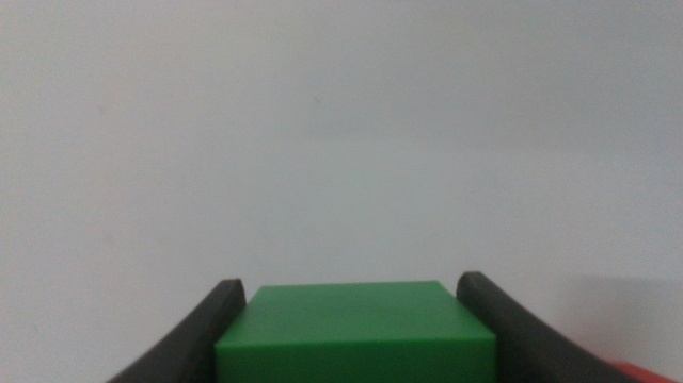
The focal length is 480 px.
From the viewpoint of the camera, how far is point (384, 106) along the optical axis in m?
0.27

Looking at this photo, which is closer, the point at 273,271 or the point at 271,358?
the point at 271,358

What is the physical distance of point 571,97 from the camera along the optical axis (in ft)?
0.92

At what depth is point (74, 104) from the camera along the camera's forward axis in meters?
0.26

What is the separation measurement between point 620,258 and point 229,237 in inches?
8.58

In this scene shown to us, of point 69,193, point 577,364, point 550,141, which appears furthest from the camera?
point 550,141

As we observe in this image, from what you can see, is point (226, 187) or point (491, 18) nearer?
point (226, 187)

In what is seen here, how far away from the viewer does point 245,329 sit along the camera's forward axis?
0.342ft

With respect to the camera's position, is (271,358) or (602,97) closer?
(271,358)

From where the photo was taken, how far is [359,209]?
267mm

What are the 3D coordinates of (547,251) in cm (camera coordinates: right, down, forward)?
(11.2, 3.2, 27.1)

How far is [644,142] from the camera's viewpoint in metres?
0.28

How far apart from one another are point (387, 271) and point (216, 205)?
0.10 metres

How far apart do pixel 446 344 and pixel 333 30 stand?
0.22 m

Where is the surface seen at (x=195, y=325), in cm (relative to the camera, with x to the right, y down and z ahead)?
(-2.9, 2.5, 9.3)

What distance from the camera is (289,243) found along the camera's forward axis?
26.2cm

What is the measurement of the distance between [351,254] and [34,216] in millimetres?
168

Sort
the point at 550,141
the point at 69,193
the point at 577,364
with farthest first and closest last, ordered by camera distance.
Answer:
1. the point at 550,141
2. the point at 69,193
3. the point at 577,364

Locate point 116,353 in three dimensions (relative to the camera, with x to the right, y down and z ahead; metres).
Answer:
(-0.119, 0.083, 0.250)

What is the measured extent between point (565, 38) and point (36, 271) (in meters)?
0.32

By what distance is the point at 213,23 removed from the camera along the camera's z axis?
27.1cm

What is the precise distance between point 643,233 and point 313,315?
0.776 feet

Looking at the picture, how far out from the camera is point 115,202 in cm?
25.8
